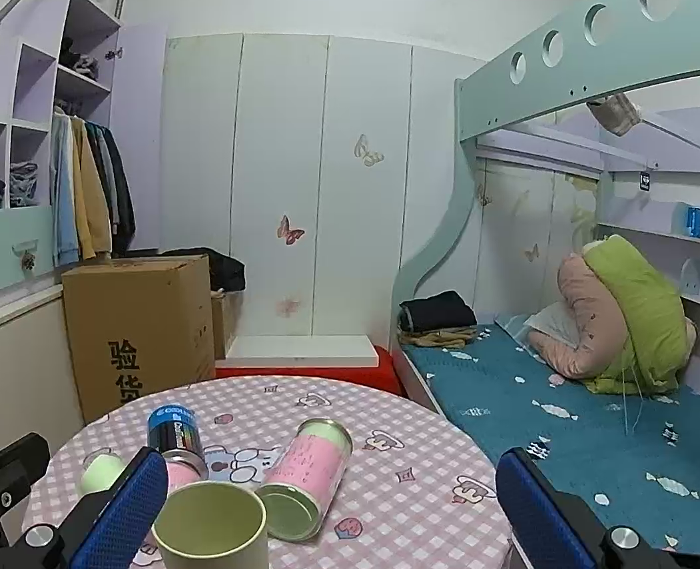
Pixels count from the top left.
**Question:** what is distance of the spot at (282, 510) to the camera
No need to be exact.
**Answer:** Approximately 31 centimetres.

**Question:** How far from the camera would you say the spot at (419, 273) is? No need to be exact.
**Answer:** Approximately 191 centimetres.

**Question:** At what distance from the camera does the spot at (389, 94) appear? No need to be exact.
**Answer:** Approximately 176 centimetres.

